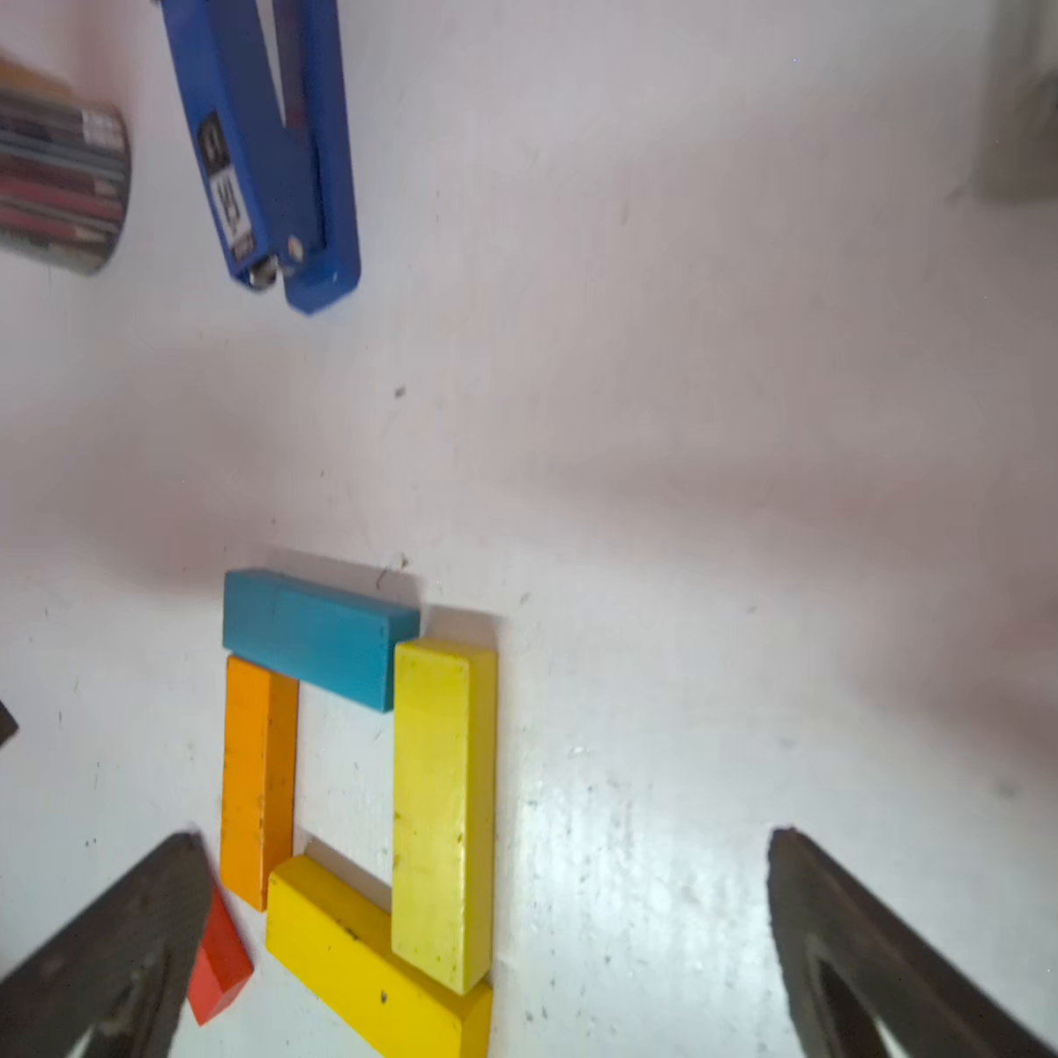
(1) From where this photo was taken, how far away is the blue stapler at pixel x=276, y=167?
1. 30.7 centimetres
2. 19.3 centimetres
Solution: 2
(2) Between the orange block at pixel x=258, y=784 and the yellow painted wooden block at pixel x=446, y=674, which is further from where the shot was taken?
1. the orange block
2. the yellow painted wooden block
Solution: 1
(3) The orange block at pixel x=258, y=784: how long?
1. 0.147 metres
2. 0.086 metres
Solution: 2
